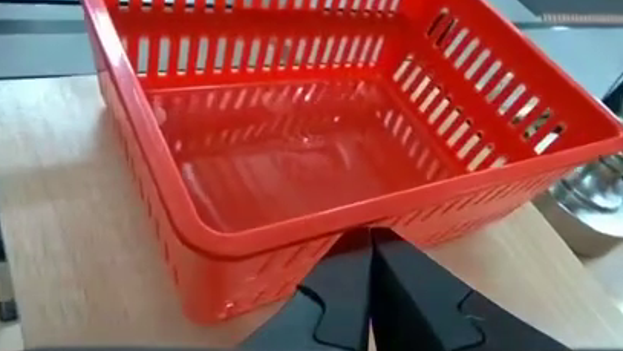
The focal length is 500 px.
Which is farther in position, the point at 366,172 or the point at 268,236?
the point at 366,172

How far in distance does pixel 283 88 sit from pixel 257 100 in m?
0.017

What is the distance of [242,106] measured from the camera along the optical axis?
0.222m

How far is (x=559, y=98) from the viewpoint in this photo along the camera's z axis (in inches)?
7.62

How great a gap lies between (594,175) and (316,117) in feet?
1.159

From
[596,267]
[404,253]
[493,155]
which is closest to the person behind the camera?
[404,253]

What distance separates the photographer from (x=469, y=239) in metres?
0.196

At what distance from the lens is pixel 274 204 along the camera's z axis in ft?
0.630

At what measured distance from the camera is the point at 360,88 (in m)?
0.255

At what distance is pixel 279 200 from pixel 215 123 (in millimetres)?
45

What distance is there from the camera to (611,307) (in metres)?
0.195

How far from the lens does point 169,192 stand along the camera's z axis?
10.3 cm

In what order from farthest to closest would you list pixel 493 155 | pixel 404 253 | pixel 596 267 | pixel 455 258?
pixel 596 267
pixel 493 155
pixel 455 258
pixel 404 253

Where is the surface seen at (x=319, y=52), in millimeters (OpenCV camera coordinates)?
(4, -59, 238)

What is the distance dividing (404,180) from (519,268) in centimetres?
6.0

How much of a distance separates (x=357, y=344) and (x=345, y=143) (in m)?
0.171

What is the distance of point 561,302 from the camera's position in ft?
0.615

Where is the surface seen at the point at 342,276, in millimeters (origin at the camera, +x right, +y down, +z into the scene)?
(5, 16, 78)

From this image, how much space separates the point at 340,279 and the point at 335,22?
0.586 feet

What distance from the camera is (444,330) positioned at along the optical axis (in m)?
0.062

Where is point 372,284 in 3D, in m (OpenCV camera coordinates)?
(0.011, 0.019, 0.086)

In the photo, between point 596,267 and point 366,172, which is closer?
point 366,172

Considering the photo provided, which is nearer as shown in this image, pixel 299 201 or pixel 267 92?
pixel 299 201
